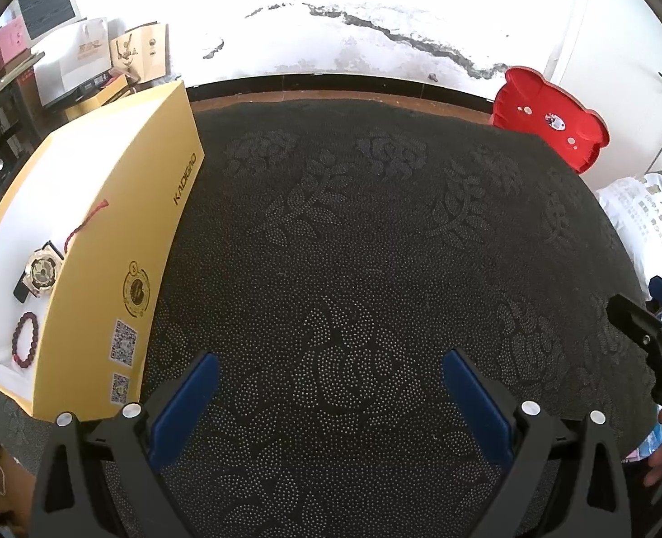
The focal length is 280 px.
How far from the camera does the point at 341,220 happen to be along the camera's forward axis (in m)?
0.252

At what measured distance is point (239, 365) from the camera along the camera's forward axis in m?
0.182

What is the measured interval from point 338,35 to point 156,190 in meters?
1.433

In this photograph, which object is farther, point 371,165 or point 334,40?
point 334,40

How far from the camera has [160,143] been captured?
0.617ft

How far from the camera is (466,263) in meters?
0.235

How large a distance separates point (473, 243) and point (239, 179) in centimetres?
25.2

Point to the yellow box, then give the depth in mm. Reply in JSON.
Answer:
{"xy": [115, 250], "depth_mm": 141}

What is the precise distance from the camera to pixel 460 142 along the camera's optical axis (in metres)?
0.345

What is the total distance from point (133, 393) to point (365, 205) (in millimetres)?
259

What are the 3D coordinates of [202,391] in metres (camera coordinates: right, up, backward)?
(-0.051, -0.049, -0.095)

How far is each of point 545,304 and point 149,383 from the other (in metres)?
0.361

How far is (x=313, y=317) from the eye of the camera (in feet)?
0.668

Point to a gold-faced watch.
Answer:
(42,271)

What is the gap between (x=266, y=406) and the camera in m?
0.168

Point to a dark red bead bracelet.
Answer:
(25, 338)

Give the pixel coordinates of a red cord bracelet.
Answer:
(96, 210)

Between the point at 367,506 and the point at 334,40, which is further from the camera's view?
the point at 334,40

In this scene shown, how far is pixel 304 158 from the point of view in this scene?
0.978 ft

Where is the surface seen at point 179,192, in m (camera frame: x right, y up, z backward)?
(-0.149, 0.076, -0.236)

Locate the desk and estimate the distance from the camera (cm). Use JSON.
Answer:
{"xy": [350, 250], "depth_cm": 23.6}

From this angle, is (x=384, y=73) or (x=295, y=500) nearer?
(x=295, y=500)
